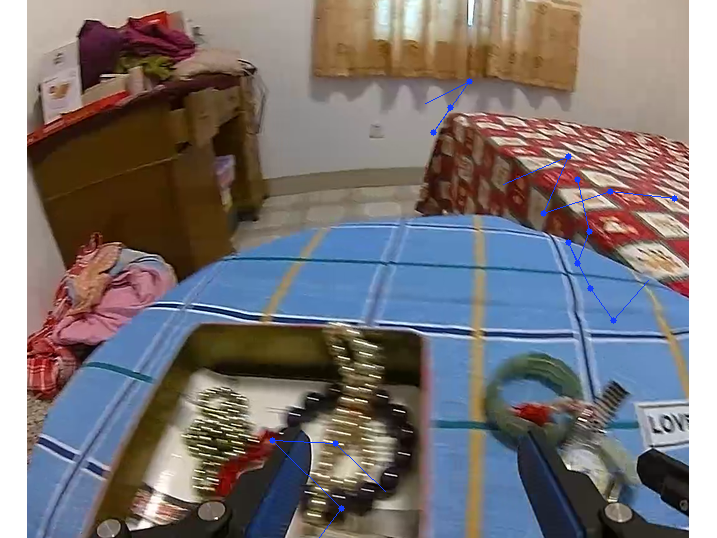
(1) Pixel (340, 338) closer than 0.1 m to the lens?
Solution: No.
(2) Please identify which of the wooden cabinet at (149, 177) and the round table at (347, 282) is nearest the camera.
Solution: The round table.
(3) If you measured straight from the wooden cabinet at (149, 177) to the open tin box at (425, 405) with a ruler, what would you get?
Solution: 1.107 m.
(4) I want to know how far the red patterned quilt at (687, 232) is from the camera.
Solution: 0.411 m.
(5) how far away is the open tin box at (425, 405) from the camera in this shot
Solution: 0.160 m.
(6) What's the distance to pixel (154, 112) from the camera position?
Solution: 0.897 m.
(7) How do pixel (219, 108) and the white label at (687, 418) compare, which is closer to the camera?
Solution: The white label at (687, 418).
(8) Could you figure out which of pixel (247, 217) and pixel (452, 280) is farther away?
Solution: Pixel (247, 217).
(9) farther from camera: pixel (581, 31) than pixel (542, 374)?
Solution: Yes.
